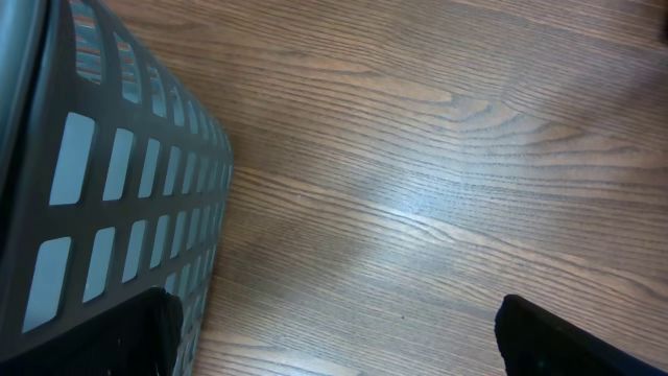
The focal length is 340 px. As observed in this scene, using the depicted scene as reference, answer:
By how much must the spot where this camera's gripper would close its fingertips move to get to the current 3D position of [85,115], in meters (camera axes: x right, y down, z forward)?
(-0.073, -0.055, 0.004)

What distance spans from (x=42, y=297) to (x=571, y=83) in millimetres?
411

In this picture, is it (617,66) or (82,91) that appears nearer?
(82,91)

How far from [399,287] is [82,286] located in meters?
0.270

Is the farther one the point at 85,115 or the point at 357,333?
the point at 357,333

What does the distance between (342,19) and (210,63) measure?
0.138 metres

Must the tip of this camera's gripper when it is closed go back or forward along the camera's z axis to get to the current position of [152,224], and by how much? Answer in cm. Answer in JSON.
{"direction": "forward", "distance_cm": 6.4}

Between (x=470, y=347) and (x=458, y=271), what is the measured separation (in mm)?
75

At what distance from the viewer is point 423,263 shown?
32.9 centimetres

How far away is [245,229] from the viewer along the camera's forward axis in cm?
33.4

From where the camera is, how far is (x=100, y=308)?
0.407 feet

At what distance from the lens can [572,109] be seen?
326 millimetres

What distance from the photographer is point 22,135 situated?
0.079 m

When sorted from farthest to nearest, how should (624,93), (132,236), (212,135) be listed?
(624,93) > (212,135) > (132,236)

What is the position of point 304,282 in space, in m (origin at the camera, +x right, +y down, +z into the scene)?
(-0.031, 0.091, 0.333)

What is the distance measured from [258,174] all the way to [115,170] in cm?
21.4

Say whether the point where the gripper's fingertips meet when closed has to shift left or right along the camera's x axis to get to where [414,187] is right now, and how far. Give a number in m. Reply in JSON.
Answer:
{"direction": "right", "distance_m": 0.077}

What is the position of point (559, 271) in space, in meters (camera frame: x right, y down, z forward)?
(0.217, 0.079, 0.326)

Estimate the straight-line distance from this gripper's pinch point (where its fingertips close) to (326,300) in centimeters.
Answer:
24.8

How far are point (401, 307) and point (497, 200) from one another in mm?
140

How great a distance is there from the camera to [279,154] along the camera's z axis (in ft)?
1.093

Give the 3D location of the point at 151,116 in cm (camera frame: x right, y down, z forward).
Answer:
(-7.8, -3.1, 14.2)

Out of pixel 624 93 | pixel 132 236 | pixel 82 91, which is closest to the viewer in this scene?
pixel 82 91

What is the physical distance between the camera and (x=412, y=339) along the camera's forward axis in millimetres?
330

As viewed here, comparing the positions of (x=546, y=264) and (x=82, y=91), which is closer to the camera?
(x=82, y=91)

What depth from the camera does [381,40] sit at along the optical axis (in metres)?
0.331

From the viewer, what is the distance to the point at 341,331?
1.088ft
